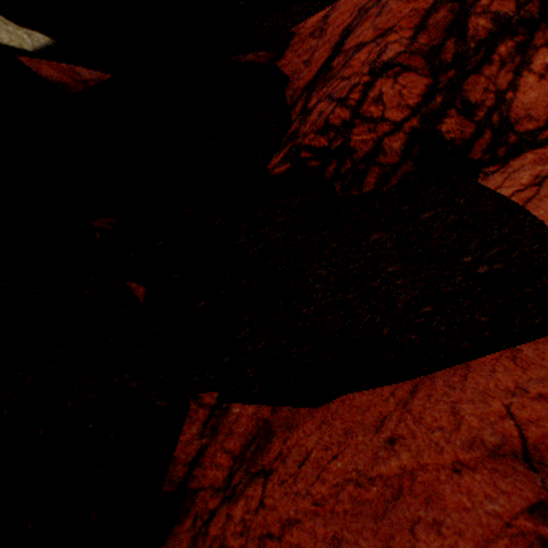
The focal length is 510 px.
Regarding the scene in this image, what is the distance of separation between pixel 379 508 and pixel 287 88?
6509 millimetres

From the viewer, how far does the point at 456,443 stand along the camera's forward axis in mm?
3215

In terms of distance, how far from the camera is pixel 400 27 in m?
6.21

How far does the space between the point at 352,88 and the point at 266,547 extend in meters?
4.80

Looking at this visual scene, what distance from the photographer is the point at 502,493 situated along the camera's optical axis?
9.73 ft

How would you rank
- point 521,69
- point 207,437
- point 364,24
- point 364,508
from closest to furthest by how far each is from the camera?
point 364,508
point 207,437
point 521,69
point 364,24

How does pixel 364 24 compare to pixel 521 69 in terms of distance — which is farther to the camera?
pixel 364 24

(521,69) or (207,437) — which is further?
(521,69)

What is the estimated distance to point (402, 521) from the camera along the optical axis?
2.94 meters

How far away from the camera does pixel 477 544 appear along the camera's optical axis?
110 inches

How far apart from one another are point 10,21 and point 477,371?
8.09 metres

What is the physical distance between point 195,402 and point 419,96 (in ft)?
13.5

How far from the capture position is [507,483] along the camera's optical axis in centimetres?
300

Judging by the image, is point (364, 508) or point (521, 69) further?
point (521, 69)

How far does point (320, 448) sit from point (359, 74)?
14.5ft

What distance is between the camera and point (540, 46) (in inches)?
221

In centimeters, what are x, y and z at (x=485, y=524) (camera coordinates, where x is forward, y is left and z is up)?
(286, -127, -152)

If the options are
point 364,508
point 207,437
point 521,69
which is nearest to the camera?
point 364,508

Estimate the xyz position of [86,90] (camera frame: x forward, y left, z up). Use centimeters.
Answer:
(761, 254, 251)

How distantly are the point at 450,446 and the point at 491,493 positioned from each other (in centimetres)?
37

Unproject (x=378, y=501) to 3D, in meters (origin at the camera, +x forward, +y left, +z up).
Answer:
(3.08, -0.66, -1.44)

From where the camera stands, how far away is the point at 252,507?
11.0ft

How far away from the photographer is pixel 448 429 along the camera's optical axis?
326 cm
